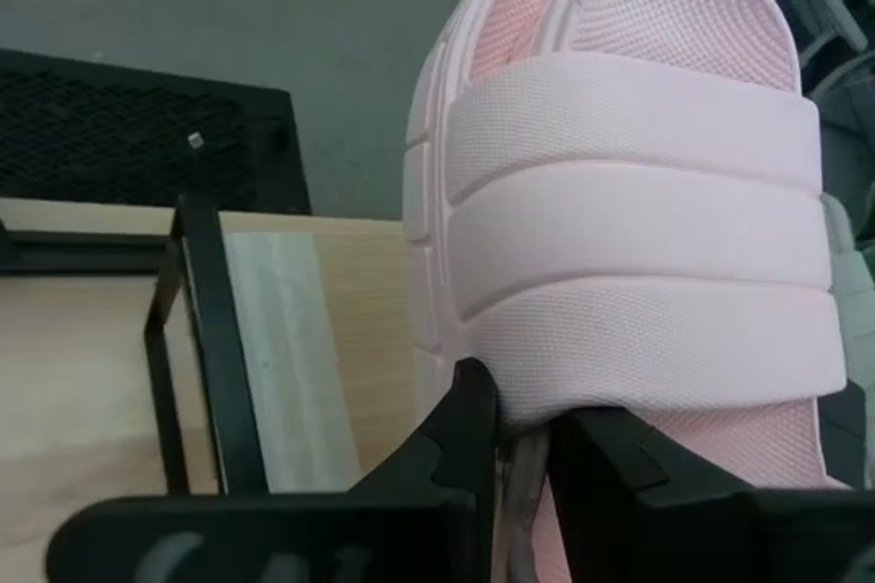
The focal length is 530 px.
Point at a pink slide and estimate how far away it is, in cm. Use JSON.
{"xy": [613, 211], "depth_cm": 10.2}
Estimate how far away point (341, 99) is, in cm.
131.4
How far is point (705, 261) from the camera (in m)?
0.107
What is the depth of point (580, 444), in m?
0.078
